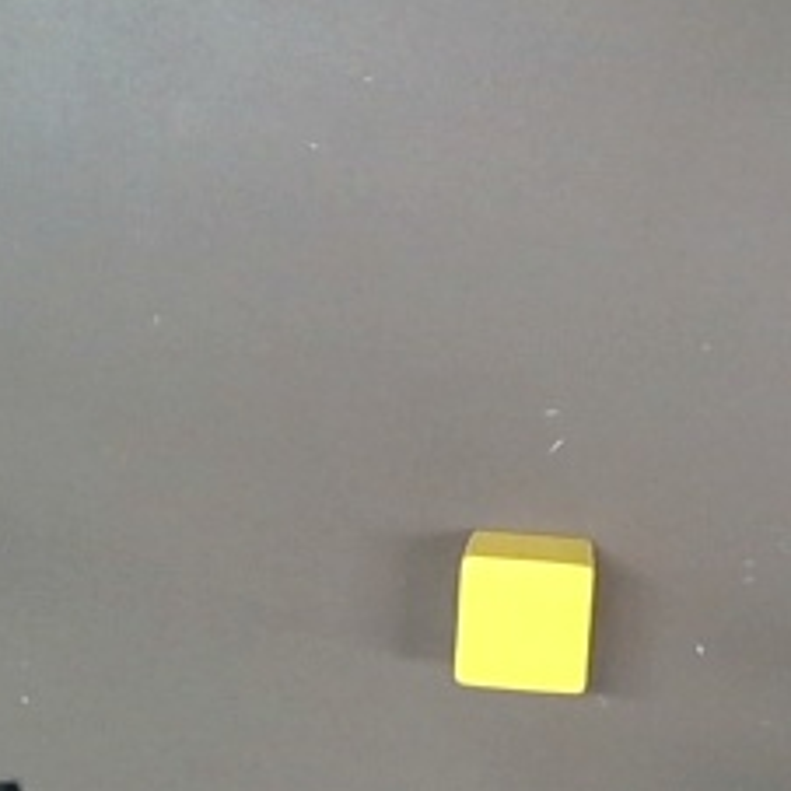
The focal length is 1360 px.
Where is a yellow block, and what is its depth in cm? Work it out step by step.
Position in the image: (530, 582)
Edge pixels: (520, 687), (529, 537)
Apparent span = √((529 - 520)² + (687 - 537)²) = 150 px
True span ≈ 5.7 cm
Depth = focal length · true span / apparent span = 1360 · 5.7 / 150 = 51.7 cm
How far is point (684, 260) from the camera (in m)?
0.546
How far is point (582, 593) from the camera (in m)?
0.507
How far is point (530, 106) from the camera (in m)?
0.544
